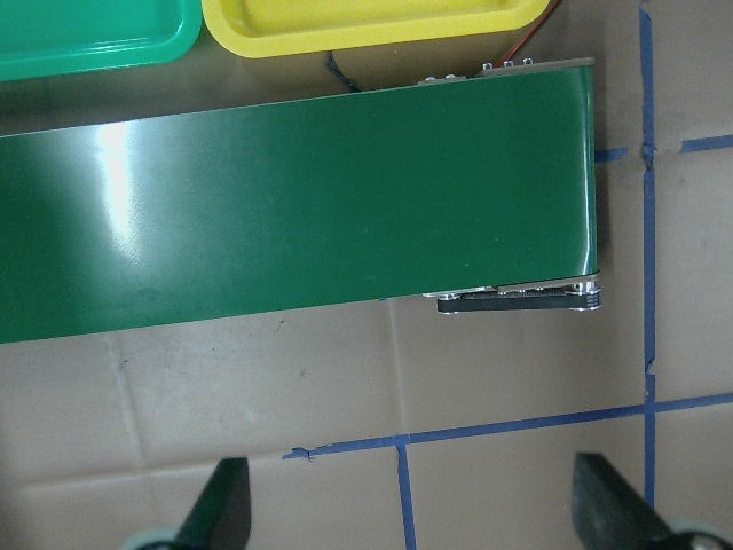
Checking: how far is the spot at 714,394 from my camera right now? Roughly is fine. 51 centimetres.
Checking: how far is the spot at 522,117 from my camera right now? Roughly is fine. 38 centimetres.
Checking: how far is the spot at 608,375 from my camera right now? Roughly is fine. 50 centimetres.
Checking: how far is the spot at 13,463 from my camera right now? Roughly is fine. 50 centimetres.
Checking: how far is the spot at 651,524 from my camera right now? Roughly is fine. 11 centimetres.
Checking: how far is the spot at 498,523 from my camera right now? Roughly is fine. 53 centimetres.
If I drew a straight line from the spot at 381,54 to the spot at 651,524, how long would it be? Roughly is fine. 40 centimetres.
